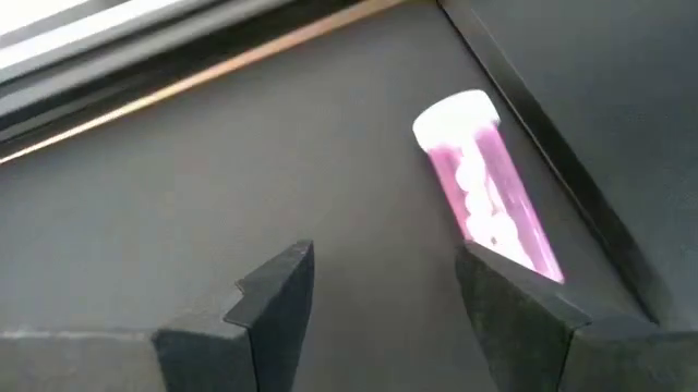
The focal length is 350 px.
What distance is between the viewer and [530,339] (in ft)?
0.22

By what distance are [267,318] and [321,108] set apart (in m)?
0.09

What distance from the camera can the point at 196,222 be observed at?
12.6 cm

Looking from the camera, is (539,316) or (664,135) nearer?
(539,316)

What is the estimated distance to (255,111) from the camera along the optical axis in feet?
0.45

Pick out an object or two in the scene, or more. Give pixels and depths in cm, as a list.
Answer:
- white cap [456, 118]: 11.9 cm

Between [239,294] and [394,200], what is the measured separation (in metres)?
0.07

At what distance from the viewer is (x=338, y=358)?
0.11 m

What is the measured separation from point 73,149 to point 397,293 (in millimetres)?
134

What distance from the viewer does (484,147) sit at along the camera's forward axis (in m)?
0.12

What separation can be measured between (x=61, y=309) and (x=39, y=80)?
3.24 inches

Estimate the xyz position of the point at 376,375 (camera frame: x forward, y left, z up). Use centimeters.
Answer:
(11.0, -0.8, -5.5)

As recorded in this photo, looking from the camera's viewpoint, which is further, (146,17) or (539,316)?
(146,17)

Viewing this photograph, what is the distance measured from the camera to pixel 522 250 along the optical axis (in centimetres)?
11.2

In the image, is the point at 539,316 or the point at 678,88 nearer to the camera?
the point at 539,316

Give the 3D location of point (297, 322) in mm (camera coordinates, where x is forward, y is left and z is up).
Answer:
(85, 13, -30)

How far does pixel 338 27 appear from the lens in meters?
0.15

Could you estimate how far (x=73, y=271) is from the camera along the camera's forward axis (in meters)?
0.12
